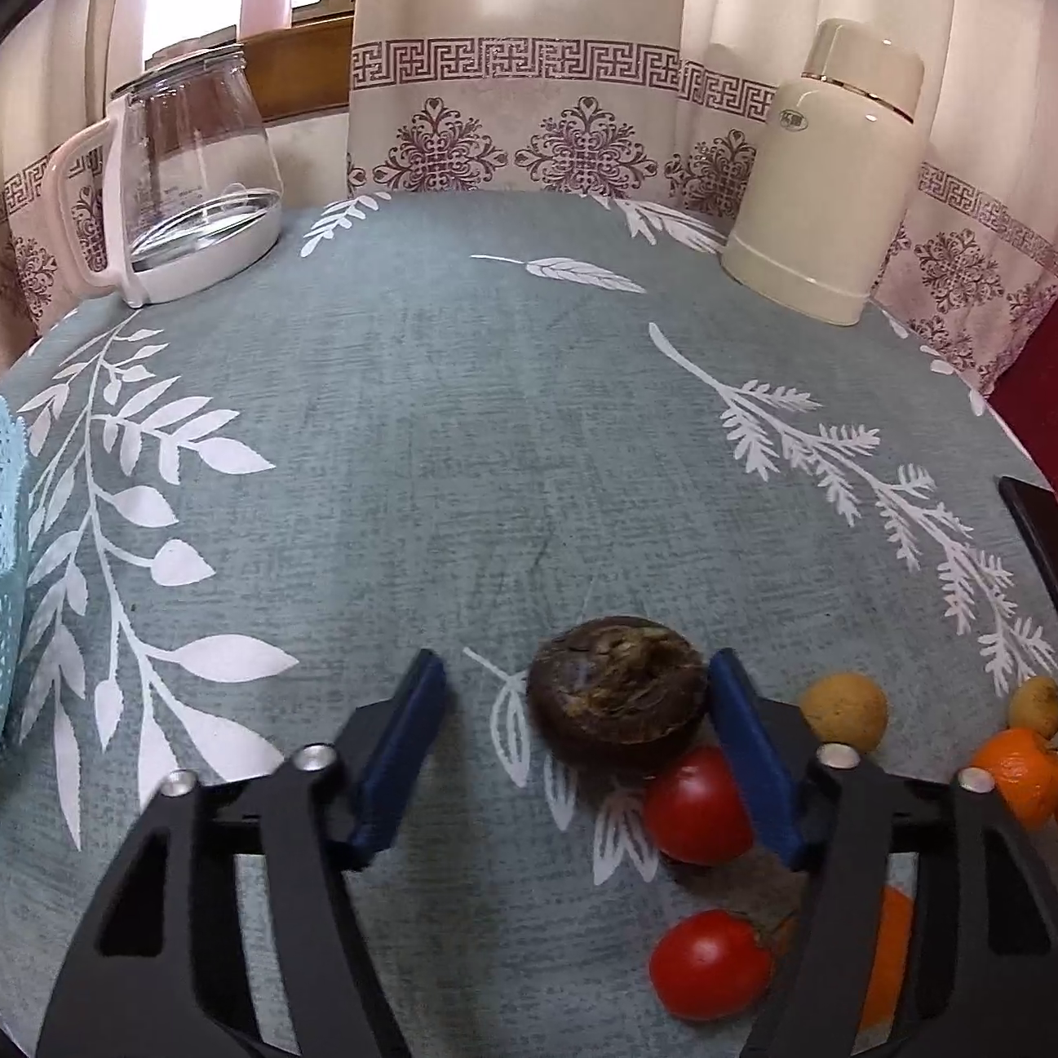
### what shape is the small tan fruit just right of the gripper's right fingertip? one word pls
Round

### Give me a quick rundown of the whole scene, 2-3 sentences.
A gripper with two blue-padded fingers is reaching over a table with a grey-green leaf-print cloth, with a dark purple-brown fruit between the fingers. Red tomatoes and some orange and tan fruits sit near the right finger, and part of a light blue basket shows at the left edge. A glass pitcher and a cream flask stand at the back in front of patterned curtains.

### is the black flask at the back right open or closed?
It's cream, not black, and its lid is on.

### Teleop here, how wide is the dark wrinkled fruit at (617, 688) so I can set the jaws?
40 mm

